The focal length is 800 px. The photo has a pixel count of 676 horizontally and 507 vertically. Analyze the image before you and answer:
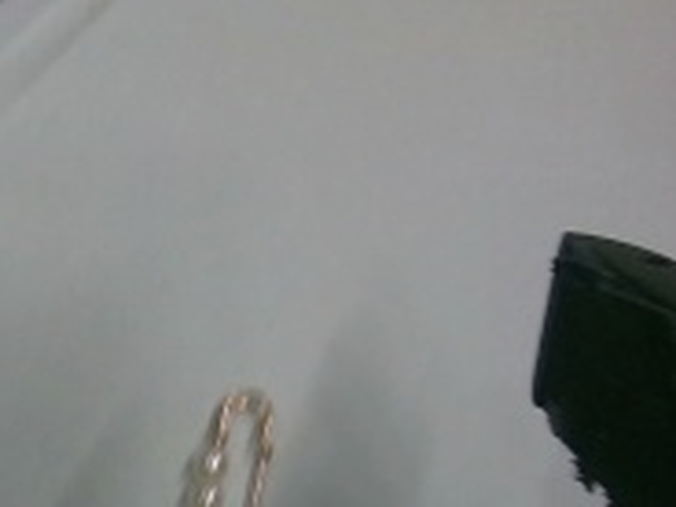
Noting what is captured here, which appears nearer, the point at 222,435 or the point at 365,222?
the point at 222,435

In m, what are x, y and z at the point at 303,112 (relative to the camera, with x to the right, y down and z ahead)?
(-0.009, -0.034, 0.192)

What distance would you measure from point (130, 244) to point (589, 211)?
105mm

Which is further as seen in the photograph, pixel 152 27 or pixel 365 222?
pixel 152 27

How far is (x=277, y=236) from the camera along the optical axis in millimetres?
168

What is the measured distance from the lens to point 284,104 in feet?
0.630

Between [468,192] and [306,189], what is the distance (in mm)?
37

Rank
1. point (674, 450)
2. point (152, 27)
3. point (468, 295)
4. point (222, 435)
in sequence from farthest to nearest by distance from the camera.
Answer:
point (152, 27), point (468, 295), point (222, 435), point (674, 450)

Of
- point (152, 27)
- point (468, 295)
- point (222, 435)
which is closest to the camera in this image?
point (222, 435)

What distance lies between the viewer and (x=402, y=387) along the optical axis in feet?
0.507

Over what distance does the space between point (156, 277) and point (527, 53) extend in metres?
0.124

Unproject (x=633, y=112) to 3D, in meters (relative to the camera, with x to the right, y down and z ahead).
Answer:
(0.073, -0.036, 0.220)

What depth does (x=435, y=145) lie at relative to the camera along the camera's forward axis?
19.6 centimetres

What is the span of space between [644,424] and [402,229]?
9.4 cm

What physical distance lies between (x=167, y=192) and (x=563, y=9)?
135mm

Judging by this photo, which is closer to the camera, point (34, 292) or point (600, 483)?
point (600, 483)

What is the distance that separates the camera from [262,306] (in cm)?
15.7

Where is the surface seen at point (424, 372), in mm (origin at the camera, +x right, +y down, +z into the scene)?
(16, 23, 158)

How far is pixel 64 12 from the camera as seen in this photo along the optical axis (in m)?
0.193

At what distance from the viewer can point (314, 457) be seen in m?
0.142

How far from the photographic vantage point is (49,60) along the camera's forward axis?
182mm

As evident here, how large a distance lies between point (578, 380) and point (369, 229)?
0.082 metres

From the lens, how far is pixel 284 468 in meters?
0.139
